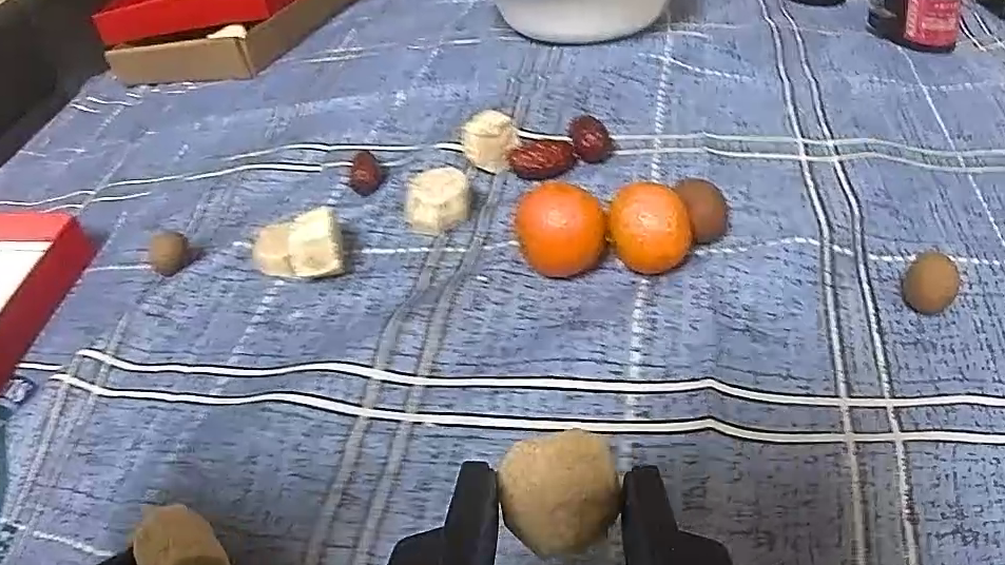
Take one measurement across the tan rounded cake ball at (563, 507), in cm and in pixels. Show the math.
Actual size ≈ 2.3 cm
Edges: (550, 436), (573, 556)
Size in the image = √((573 - 550)² + (556 - 436)²) = 122 px
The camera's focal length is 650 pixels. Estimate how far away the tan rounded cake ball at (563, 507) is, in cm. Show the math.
Distance from the camera = focal length × actual size / size in the image = 650 × 2.3 / 122 = 12.3 cm
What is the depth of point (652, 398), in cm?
20.3
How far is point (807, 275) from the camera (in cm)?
23.0
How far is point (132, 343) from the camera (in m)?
0.251
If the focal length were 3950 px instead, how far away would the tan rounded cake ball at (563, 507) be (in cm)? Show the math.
Distance from the camera = focal length × actual size / size in the image = 3950 × 2.3 / 122 = 74.5 cm
